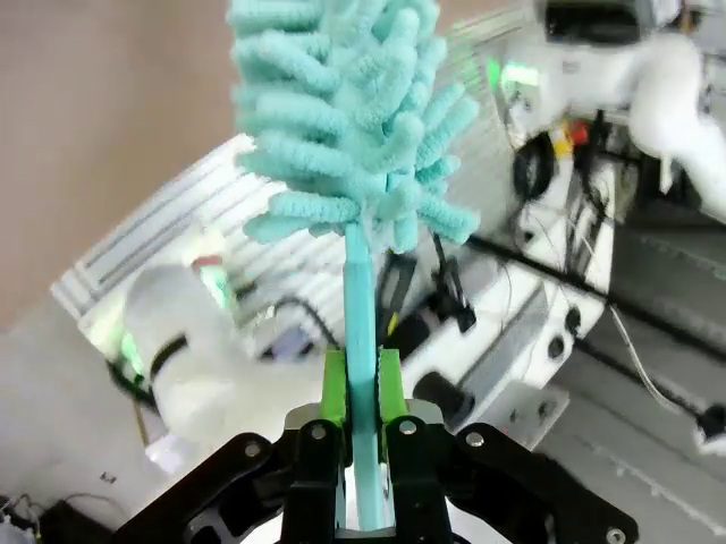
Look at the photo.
Which one's further back, the point at 50,110 or the point at 469,67?
The point at 469,67

i need the depth for the point at 296,282
0.664 m

Distance, the point at 31,283 to the point at 133,288?
0.188 m

whether the point at 133,288 is farther from the viewer than the point at 572,426
No

Estimate the distance from the camera to the point at 43,49.
0.238 m

What's the length of the vector from the point at 43,49 to the point at 296,282?
0.503 m

Work out how far the point at 31,283 is from the camera's viewpoint.
0.307 m

